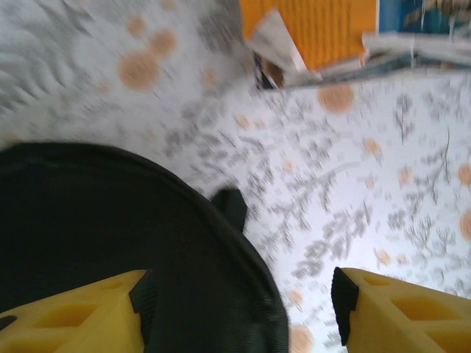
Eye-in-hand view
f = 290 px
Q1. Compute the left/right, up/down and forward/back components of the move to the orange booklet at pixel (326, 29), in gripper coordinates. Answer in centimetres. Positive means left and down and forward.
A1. -5, -8, 13

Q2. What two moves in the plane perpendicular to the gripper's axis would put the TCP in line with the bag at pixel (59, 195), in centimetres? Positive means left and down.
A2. 13, 3

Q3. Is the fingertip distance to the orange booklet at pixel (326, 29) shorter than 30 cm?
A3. yes

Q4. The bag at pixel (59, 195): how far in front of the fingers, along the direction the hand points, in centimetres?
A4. 11

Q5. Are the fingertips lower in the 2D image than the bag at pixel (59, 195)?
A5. yes

